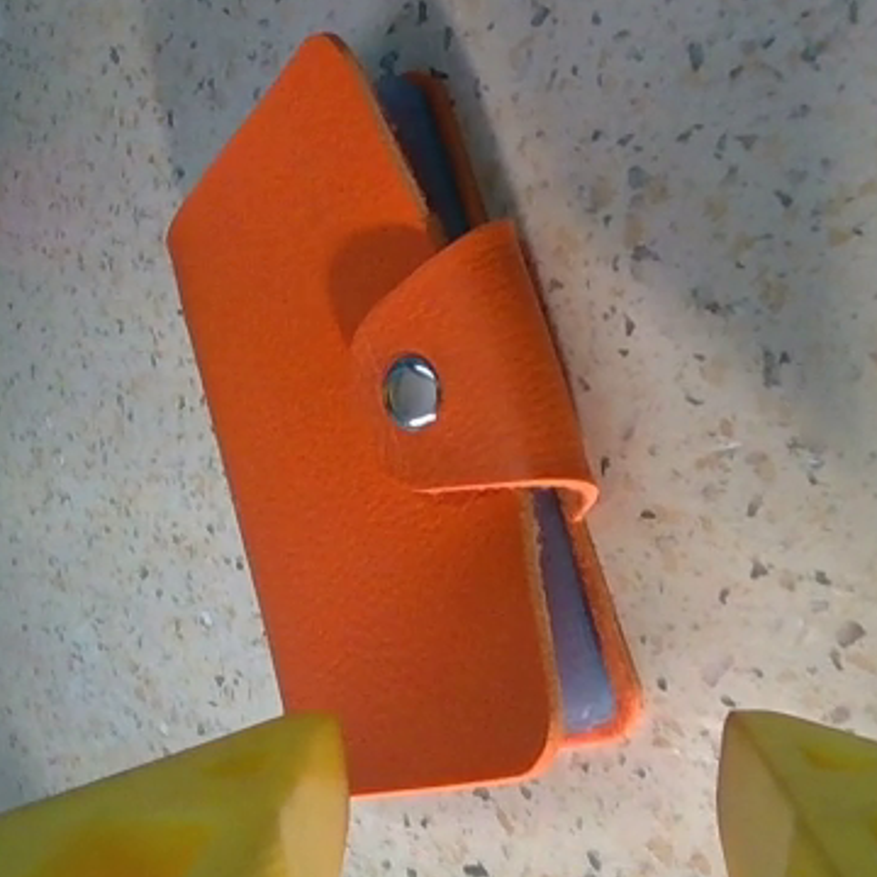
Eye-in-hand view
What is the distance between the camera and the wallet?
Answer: 12.6 centimeters
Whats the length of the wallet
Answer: 10.2 centimeters
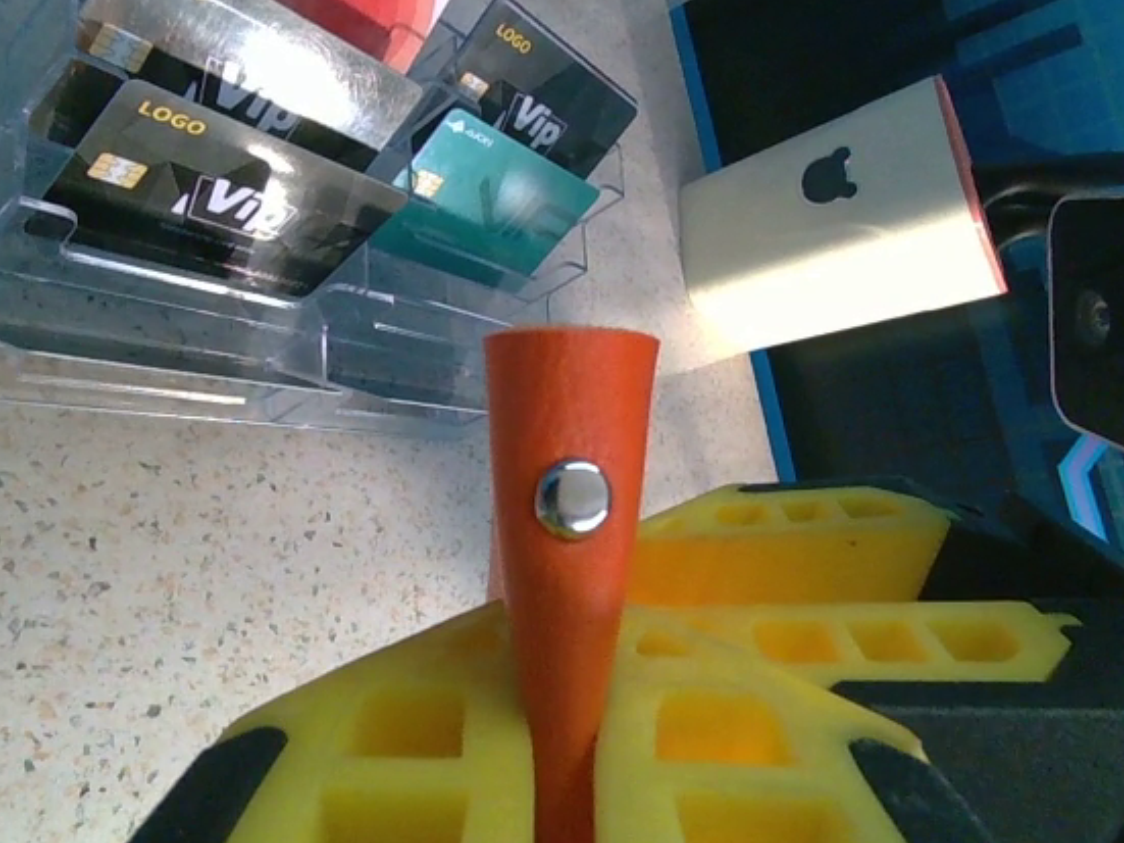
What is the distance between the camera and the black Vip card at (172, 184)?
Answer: 19.8 centimeters
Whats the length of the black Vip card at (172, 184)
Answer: 8.1 centimeters
